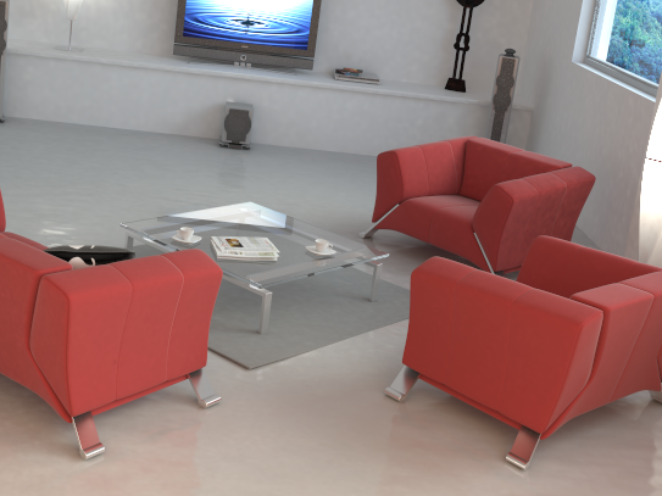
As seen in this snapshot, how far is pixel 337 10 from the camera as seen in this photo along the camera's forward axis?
34.3 ft

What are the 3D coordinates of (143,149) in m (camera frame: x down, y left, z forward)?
(-0.86, 1.64, 9.36)

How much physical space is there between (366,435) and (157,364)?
3.17ft

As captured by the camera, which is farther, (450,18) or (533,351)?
(450,18)

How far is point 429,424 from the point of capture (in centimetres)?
503

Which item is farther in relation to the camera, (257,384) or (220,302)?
(220,302)

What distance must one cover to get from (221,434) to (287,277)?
1.32m

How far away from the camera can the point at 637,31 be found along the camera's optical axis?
27.0ft

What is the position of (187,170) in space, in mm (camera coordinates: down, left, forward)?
(-644, 1190, 8866)

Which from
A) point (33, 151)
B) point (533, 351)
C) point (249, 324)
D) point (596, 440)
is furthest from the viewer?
point (33, 151)

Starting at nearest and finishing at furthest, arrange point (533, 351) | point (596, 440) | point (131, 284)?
point (131, 284), point (533, 351), point (596, 440)

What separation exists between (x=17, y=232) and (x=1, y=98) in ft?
10.4

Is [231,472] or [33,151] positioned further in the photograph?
[33,151]

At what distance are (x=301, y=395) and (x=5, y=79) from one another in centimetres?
592

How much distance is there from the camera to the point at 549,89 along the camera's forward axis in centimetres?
981

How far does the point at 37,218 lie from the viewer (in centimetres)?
711

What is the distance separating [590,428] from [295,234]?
214cm

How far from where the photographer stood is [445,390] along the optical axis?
203 inches

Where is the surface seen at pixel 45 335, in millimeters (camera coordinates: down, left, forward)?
(346, 1121, 4223)

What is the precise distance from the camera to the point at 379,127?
1022 centimetres

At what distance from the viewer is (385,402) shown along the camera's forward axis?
519 centimetres

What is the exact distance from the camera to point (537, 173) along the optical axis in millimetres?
7377

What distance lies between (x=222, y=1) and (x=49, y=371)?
6.44 meters
